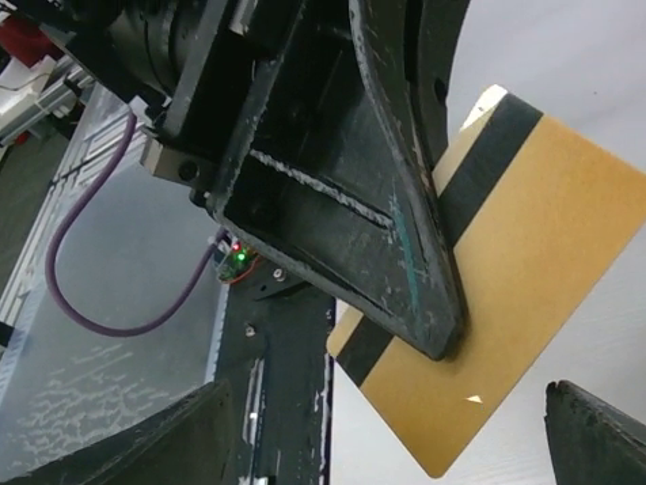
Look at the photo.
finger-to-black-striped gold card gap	60 mm
